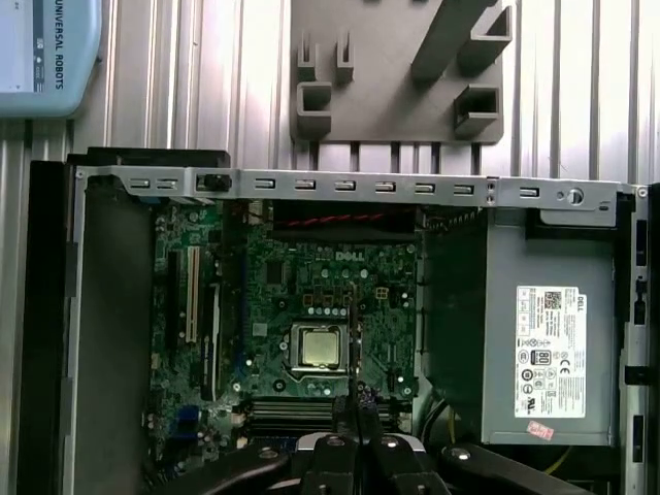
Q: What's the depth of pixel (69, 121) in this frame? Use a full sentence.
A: Pixel (69, 121) sits 393 millimeters from the camera.
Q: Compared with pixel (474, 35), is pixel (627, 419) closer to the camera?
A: yes
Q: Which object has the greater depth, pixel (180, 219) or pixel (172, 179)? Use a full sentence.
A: Of pixel (180, 219) and pixel (172, 179), the more distant from the viewpoint is pixel (180, 219).
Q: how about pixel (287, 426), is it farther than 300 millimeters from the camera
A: yes
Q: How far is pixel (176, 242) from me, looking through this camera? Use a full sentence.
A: Along the camera's viewing axis, pixel (176, 242) is 378 millimeters out.
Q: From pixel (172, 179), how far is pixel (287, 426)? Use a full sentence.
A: distance from pixel (172, 179) to pixel (287, 426) is roughly 255 millimeters
